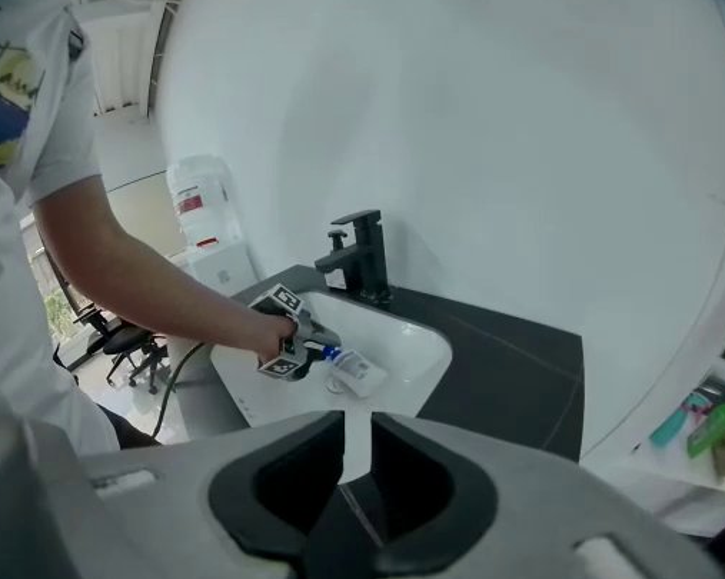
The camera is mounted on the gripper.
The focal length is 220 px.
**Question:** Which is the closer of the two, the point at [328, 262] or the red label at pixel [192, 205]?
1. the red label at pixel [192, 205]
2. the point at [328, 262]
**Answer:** 2. the point at [328, 262]

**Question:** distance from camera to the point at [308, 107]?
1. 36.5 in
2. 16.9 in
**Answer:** 2. 16.9 in

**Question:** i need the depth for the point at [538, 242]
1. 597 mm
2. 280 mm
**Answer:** 2. 280 mm

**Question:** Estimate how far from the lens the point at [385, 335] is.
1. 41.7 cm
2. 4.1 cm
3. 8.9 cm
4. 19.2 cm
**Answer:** 1. 41.7 cm

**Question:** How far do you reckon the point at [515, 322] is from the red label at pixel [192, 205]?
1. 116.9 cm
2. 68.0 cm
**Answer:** 1. 116.9 cm

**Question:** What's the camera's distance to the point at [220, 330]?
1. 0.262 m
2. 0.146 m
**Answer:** 1. 0.262 m

